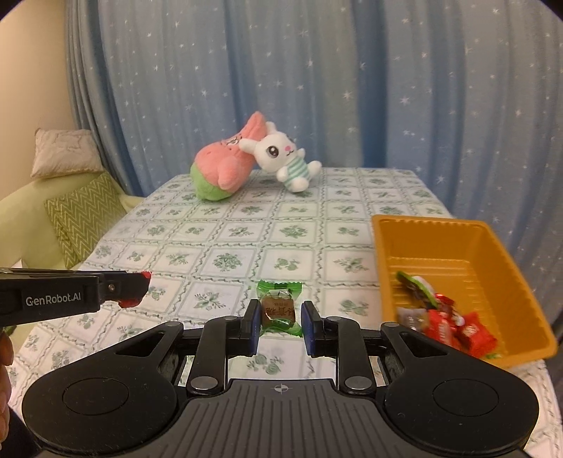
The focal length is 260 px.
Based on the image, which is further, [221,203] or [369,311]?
[221,203]

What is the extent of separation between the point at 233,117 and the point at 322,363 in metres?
0.914

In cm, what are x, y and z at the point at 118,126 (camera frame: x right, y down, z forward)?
(-87.6, -63.6, 112.7)

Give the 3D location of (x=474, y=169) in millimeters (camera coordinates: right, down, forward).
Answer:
(616, -236, 651)

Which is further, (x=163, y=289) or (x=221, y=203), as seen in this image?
(x=221, y=203)

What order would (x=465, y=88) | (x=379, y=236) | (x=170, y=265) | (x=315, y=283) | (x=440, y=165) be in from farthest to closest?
(x=440, y=165), (x=465, y=88), (x=170, y=265), (x=315, y=283), (x=379, y=236)

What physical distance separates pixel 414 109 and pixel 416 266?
540mm

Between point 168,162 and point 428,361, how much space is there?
128.9 cm

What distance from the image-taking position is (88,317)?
331 mm

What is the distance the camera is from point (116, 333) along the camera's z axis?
0.308 m

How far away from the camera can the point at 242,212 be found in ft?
1.829

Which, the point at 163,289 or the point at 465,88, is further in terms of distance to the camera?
the point at 465,88

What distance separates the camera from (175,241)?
1.599ft

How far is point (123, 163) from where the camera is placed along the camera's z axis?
1.219 metres

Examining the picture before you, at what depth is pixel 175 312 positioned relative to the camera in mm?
340

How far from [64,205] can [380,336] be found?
1348 mm

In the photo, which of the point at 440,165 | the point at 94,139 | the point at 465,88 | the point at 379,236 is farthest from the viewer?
the point at 94,139

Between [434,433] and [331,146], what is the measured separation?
80.9 centimetres

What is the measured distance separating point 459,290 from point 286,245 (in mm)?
290

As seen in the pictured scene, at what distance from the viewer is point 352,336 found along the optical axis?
8.2 centimetres

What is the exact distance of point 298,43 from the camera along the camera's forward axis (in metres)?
0.655

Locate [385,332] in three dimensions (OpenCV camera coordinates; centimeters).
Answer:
(3.6, 3.0, 8.2)

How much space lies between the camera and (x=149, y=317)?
0.332m
